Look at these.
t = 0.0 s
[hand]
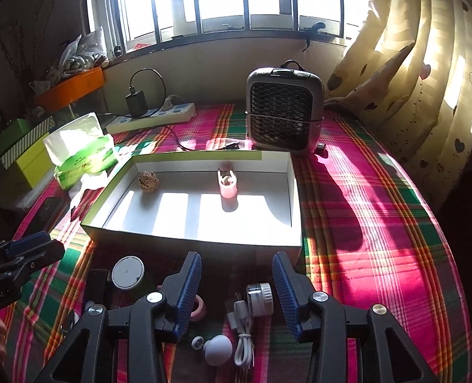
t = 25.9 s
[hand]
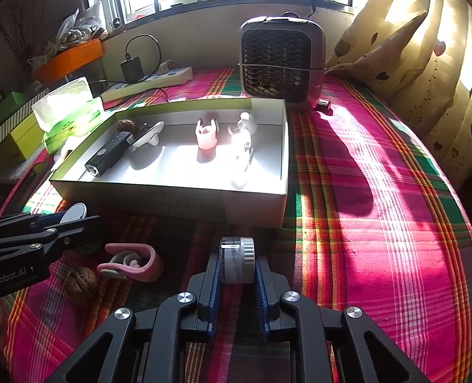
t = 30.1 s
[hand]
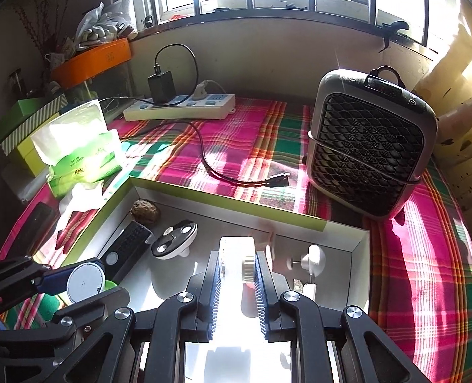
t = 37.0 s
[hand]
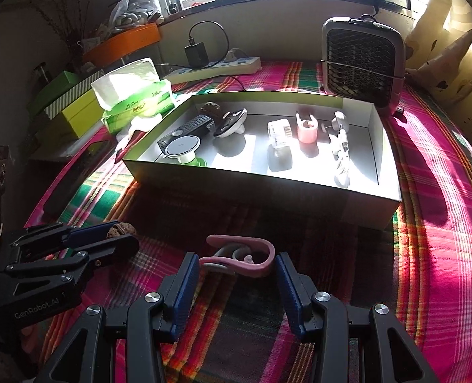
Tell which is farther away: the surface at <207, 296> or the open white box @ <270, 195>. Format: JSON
{"answer": "open white box @ <270, 195>"}

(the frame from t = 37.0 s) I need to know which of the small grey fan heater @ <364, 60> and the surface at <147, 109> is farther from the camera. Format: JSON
{"answer": "surface at <147, 109>"}

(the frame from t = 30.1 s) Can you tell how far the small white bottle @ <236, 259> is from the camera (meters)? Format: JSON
{"answer_m": 0.105}

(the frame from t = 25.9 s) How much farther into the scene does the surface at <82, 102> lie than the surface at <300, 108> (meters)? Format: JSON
{"answer_m": 0.041}

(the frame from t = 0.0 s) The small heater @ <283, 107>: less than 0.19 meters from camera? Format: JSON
{"answer": false}

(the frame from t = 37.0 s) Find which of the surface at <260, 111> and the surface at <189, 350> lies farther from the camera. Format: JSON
{"answer": "surface at <260, 111>"}

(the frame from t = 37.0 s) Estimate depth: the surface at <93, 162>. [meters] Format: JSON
{"answer_m": 0.273}

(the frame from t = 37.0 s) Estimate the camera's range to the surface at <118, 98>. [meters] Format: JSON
{"answer_m": 0.314}

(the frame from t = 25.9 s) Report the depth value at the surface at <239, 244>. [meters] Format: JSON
{"answer_m": 0.108}

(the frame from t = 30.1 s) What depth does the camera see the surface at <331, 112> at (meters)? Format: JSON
{"answer_m": 0.153}

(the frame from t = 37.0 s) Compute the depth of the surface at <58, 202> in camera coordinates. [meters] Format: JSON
{"answer_m": 0.223}

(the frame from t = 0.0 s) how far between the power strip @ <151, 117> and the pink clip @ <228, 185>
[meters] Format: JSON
{"answer_m": 0.343}

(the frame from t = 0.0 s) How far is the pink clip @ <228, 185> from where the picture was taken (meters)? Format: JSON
{"answer_m": 0.257}

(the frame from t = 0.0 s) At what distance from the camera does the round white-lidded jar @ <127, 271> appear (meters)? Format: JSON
{"answer_m": 0.153}

